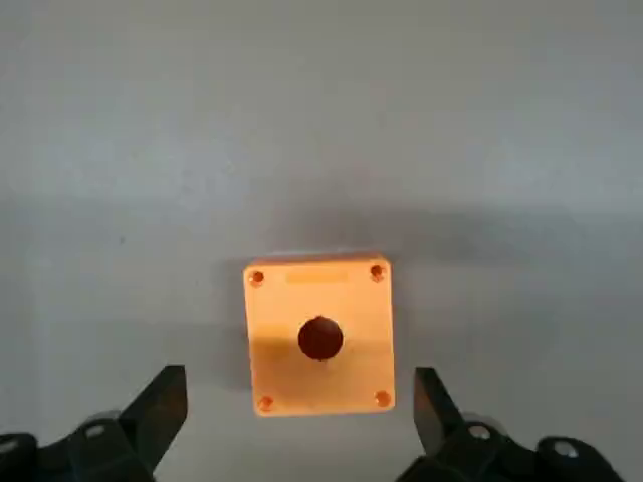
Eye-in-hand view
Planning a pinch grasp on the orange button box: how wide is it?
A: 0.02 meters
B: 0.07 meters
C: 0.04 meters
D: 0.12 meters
B
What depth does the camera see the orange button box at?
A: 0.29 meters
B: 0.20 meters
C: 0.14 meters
B
